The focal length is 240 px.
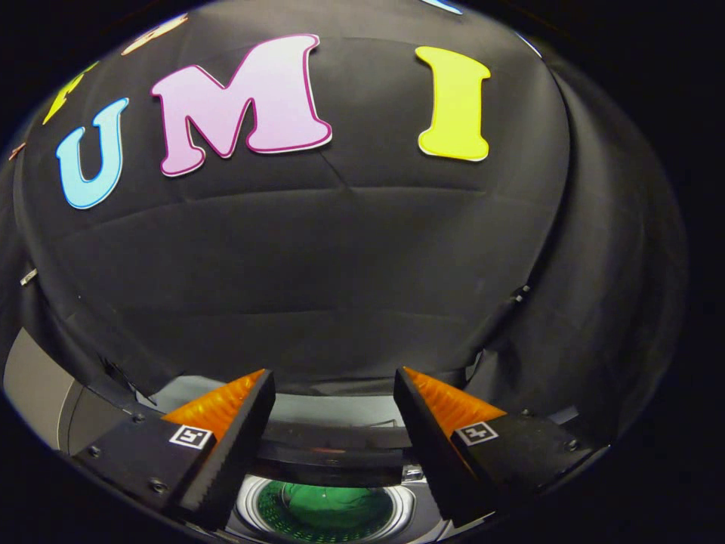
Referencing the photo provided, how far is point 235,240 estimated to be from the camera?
369 mm

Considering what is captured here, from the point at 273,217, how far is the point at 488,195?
0.370m

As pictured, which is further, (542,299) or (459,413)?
(542,299)

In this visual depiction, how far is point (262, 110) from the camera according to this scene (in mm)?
248

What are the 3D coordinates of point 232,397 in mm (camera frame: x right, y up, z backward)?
(-66, -76, -97)

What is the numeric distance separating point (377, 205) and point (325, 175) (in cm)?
9.8

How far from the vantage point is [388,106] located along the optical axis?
27.1 cm

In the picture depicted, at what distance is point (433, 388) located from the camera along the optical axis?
0.117m

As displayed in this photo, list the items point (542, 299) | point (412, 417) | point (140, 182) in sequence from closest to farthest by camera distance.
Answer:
1. point (412, 417)
2. point (140, 182)
3. point (542, 299)

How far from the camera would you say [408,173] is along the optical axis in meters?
0.341

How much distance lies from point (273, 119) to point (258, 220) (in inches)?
7.38

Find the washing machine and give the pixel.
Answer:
(328, 446)

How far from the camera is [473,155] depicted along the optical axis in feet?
1.048

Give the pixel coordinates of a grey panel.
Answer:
[38, 389]

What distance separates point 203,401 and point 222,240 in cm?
35.2

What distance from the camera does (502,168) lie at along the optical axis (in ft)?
1.106

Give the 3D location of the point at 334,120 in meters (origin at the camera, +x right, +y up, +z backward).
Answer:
(-0.032, 0.247, -0.278)

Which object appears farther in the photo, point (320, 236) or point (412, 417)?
point (320, 236)

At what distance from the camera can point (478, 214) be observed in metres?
0.387
